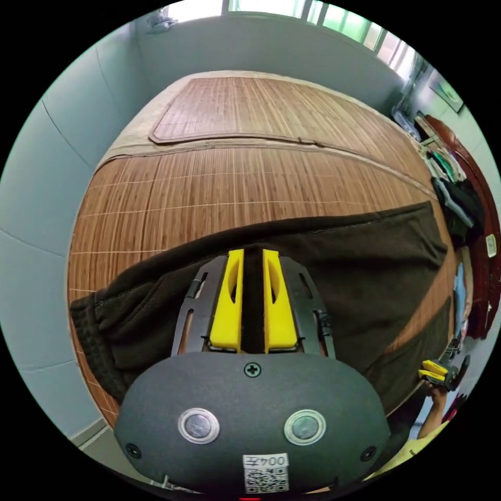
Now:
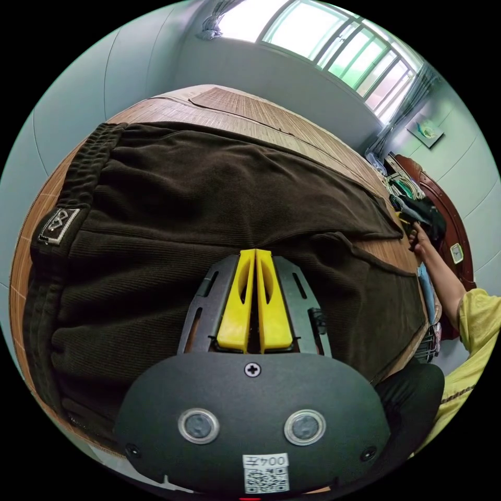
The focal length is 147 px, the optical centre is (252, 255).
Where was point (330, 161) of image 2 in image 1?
[375, 178]
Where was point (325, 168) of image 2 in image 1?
[373, 222]
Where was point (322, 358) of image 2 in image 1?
on the gripper
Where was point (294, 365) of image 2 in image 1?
on the gripper
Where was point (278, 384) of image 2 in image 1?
on the gripper
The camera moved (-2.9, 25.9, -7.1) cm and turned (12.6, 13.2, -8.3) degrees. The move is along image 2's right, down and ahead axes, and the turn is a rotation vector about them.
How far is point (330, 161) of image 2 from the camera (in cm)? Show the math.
Match in image 1: (375, 178)
Lens distortion: too large to triangulate
Depth by eye: about 42.7 cm
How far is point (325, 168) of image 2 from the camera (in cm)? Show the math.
Match in image 1: (373, 222)
Lens distortion: too large to triangulate
Depth by eye: about 33.1 cm
